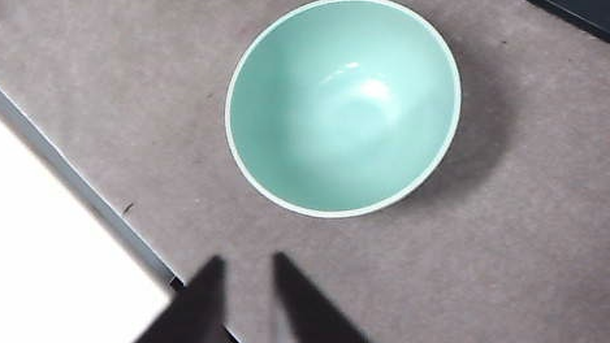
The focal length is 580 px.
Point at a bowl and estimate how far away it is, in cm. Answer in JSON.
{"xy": [344, 95], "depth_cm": 35.4}
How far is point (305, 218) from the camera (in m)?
0.343
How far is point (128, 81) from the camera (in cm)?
41.5
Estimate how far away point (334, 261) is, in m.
0.329
